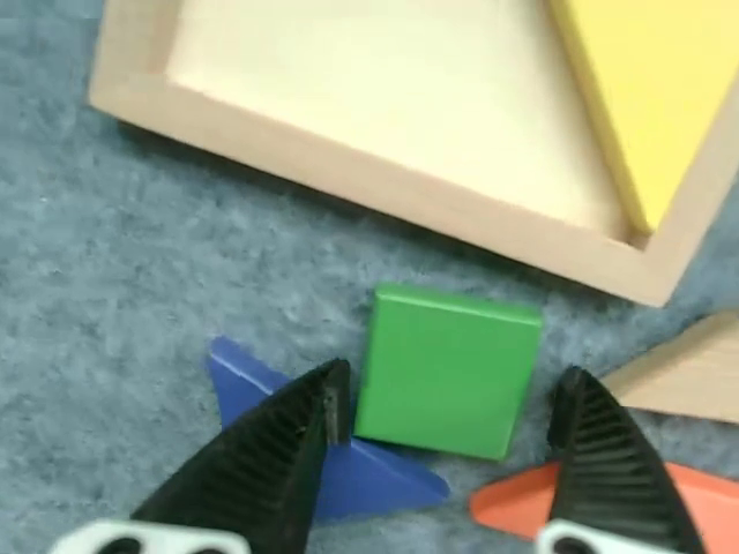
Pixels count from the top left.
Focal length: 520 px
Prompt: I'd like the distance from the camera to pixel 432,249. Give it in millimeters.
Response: Approximately 116 mm.

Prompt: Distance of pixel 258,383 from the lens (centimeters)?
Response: Approximately 11.9 cm.

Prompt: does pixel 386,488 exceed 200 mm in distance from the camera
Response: Nope.

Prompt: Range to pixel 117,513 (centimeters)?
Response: Approximately 14.0 cm.

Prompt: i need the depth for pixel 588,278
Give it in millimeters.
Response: Approximately 107 mm.

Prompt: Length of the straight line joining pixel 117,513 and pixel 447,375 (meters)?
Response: Approximately 0.099 m.

